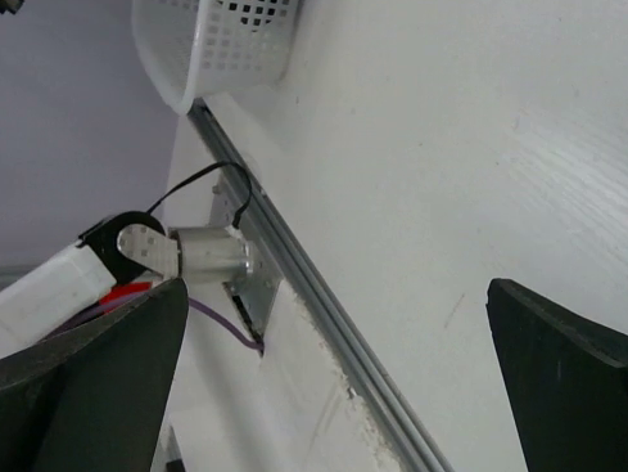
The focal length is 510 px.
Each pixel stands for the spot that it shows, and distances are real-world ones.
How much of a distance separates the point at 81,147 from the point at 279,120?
393mm

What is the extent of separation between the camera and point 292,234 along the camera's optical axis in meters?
0.50

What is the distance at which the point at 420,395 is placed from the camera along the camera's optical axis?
351 mm

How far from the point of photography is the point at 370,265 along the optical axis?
393mm

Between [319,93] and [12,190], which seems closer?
[319,93]

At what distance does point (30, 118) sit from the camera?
2.307 feet

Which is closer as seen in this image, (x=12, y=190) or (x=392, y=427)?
(x=392, y=427)

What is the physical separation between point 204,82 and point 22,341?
0.28 m

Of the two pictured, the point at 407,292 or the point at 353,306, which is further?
the point at 353,306

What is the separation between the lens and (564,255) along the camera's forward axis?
0.25 metres

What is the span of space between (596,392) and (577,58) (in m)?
0.21

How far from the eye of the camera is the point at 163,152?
821mm

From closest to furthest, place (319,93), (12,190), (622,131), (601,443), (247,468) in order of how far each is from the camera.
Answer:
(601,443) < (622,131) < (319,93) < (247,468) < (12,190)

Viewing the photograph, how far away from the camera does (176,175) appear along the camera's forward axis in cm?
81.7

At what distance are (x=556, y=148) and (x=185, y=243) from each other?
1.286 feet

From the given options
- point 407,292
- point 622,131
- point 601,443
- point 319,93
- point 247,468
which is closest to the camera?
point 601,443

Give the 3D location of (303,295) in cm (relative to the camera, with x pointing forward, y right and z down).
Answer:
(48.2, -0.9, 5.5)

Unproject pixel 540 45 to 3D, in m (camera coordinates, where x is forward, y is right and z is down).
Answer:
(0.255, 0.119, -0.100)

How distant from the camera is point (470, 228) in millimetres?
303

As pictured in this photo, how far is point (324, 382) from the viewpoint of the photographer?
0.45m

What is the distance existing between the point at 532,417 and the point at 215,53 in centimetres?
39.2

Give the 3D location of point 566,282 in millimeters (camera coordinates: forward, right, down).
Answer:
(250, 128, 23)

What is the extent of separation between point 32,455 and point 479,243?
0.861 feet
